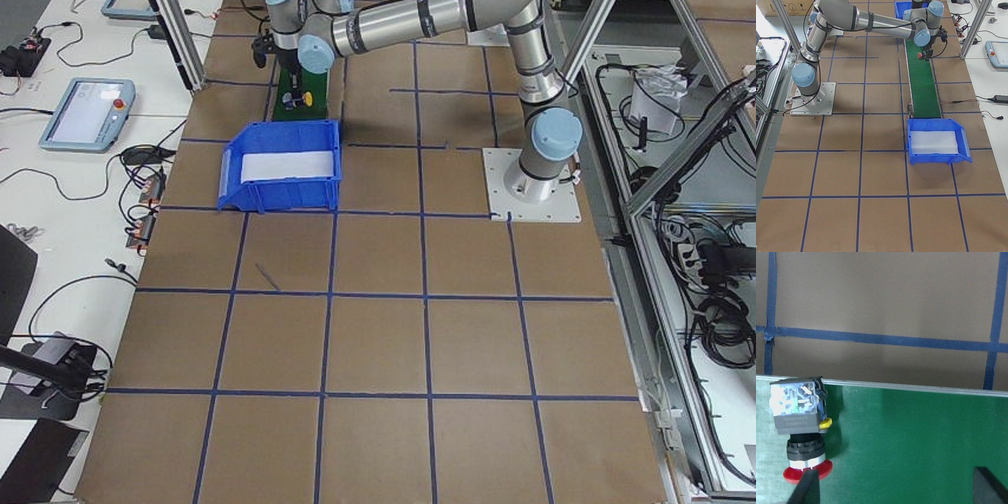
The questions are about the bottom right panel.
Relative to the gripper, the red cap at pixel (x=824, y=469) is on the left.
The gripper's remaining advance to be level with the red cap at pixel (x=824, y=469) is 4 cm.
